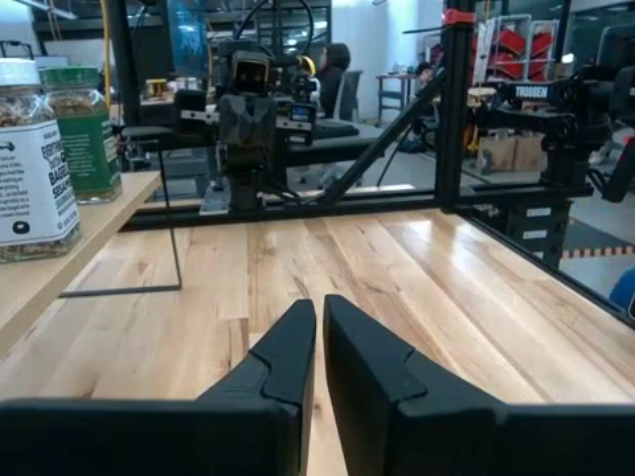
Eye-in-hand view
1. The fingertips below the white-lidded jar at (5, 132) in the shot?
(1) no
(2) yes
(2) yes
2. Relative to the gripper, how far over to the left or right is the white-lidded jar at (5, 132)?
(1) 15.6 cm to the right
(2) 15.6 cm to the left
(2) 15.6 cm to the left
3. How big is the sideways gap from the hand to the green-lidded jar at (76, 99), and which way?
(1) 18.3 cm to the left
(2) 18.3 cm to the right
(1) 18.3 cm to the left
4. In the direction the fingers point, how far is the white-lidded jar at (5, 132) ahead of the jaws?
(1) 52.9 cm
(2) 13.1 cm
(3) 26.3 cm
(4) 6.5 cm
(2) 13.1 cm
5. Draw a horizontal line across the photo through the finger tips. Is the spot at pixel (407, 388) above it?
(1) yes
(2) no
(2) no
